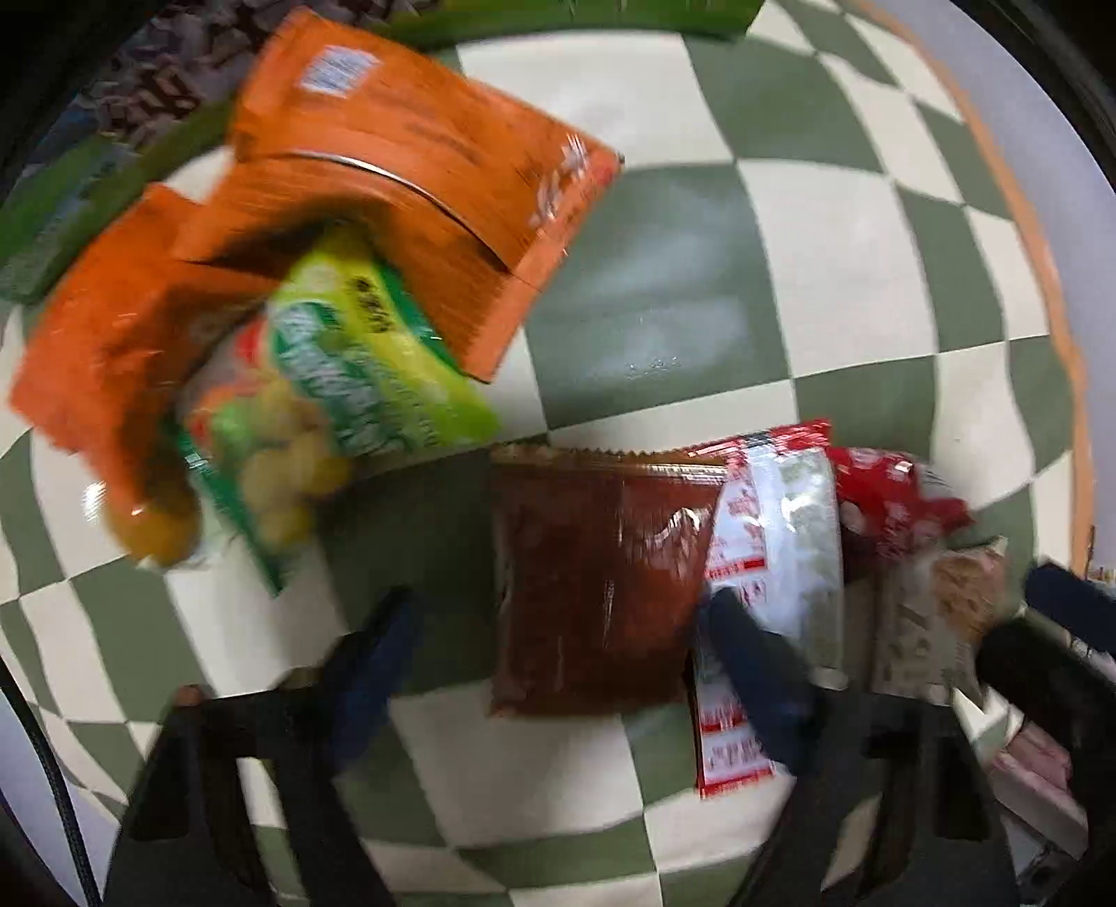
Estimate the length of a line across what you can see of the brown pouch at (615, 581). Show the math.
Real size ≈ 5.5 cm
Opposite edges: (497, 581), (704, 581)
Size in pixels = 704 − 497 = 207 px
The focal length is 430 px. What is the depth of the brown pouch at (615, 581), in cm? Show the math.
Depth = focal length × real size ÷ size in pixels = 430 × 5.5 ÷ 207 = 11.4 cm
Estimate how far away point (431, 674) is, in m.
0.125
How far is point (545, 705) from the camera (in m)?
0.115
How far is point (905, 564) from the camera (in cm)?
10.4
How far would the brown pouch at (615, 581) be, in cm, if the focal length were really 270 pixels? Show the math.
Depth = focal length × real size ÷ size in pixels = 270 × 5.5 ÷ 207 = 7.2 cm
